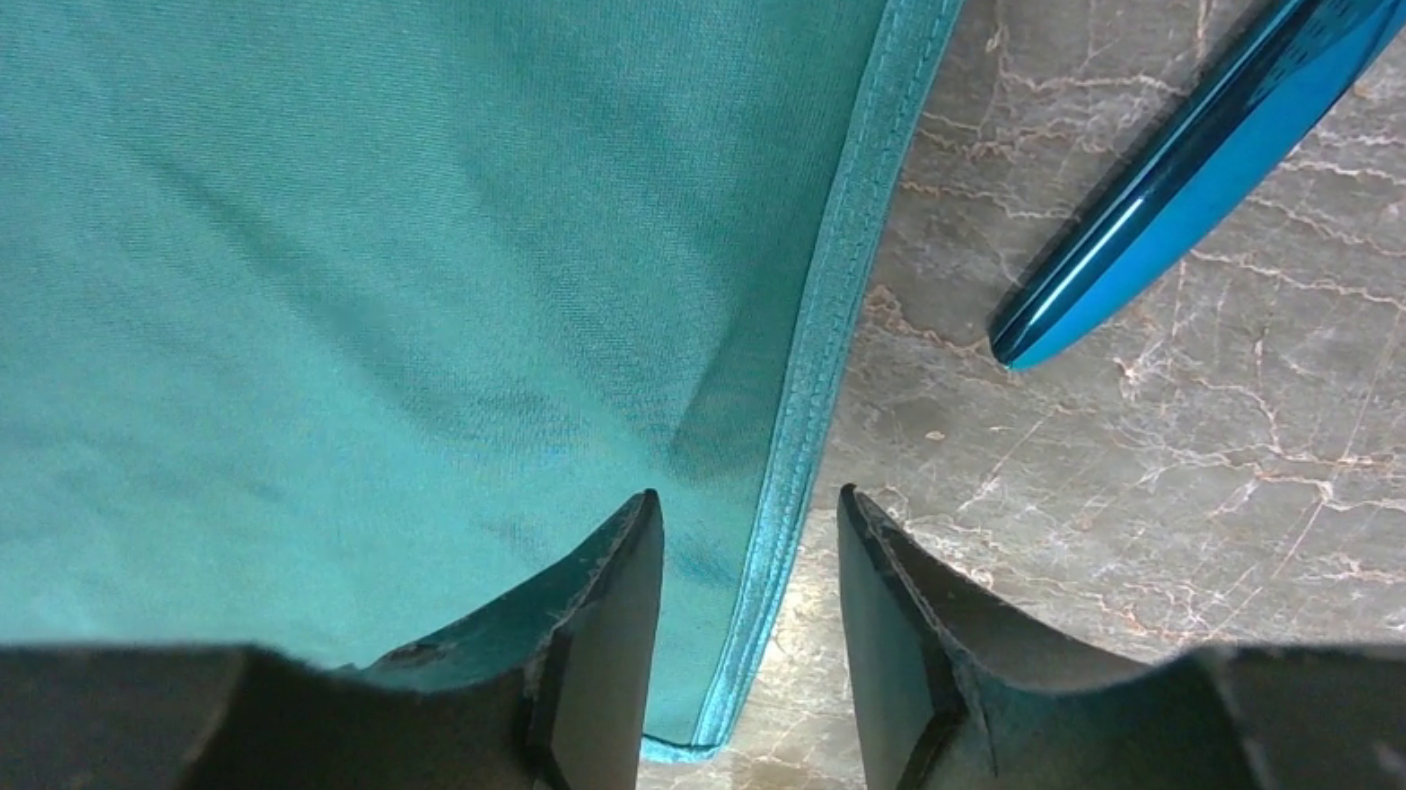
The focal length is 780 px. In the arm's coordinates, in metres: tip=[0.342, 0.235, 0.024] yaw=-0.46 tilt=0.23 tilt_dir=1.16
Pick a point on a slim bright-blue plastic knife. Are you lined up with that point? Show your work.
Slim bright-blue plastic knife: at (1318, 33)
Where the gripper would land: (750, 459)
Offset right in the picture ≈ 0.078 m
Offset up in the picture ≈ 0.082 m
Picture right, in the arm's axes = (cos(yaw), sin(yaw)) = (cos(-0.46), sin(-0.46)) = (0.896, -0.444)
Picture up, in the arm's axes = (-sin(yaw), cos(yaw)) = (0.444, 0.896)
Move = offset right × picture right + offset up × picture up = 0.078 × (0.896, -0.444) + 0.082 × (0.444, 0.896) = (0.106, 0.039) m
Goal = tip + move = (0.342, 0.235) + (0.106, 0.039) = (0.448, 0.274) m
Distance to move = √(0.106² + 0.039²) = 0.113 m
Lined up (within 0.02 m)? 0.113 ≥ 0.02, so no
